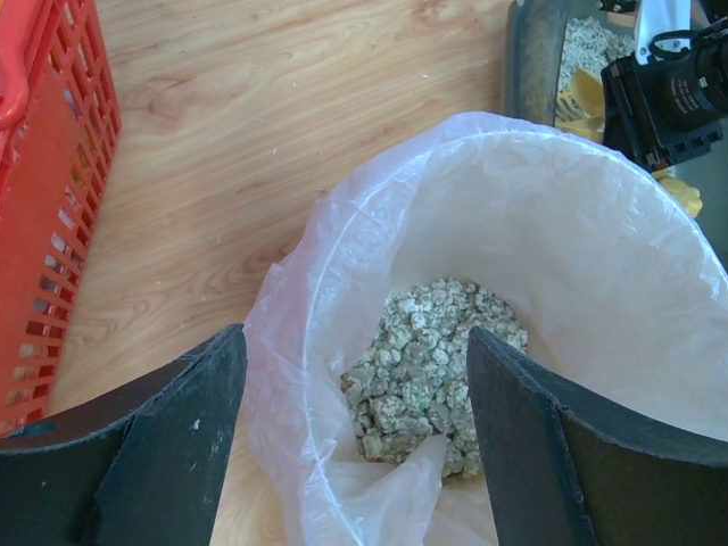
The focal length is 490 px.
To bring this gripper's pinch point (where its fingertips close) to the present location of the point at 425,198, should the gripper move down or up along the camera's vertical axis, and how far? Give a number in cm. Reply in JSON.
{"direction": "up", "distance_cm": 6.2}

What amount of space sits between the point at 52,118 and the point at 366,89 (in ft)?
1.023

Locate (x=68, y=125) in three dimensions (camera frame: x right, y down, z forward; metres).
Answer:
(-0.184, -0.092, 0.303)

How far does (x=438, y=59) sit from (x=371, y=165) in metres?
0.363

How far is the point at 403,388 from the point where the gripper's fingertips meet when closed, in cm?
27.6

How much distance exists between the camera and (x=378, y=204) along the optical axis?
219 millimetres

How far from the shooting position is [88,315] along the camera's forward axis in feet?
1.347

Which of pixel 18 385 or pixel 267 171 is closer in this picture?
pixel 18 385

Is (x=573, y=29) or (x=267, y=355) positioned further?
(x=573, y=29)

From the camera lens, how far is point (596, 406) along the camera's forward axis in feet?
0.291

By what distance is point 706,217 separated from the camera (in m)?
0.537

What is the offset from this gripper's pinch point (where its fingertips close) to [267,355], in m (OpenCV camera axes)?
(-0.040, 0.018, 0.067)

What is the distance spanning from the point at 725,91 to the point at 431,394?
31.5 cm

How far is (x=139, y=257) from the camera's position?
0.428m

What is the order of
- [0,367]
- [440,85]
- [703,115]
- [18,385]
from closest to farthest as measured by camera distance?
[0,367] → [18,385] → [703,115] → [440,85]

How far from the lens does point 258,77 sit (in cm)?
48.5

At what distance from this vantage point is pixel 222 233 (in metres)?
0.448

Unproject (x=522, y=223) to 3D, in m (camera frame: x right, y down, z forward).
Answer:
(0.107, -0.033, 0.333)

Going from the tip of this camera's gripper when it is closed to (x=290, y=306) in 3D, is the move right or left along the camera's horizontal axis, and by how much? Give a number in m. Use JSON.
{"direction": "left", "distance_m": 0.029}

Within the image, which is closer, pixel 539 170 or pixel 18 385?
pixel 539 170

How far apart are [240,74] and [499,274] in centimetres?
31.4

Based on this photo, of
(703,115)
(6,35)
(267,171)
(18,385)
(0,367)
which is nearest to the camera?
(6,35)

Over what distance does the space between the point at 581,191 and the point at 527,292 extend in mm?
128

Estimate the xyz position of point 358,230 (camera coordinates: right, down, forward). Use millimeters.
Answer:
(-2, -19, 216)

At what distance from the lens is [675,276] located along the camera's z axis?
274 mm

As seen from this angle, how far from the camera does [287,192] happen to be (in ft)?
1.538

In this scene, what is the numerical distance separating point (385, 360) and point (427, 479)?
0.503ft
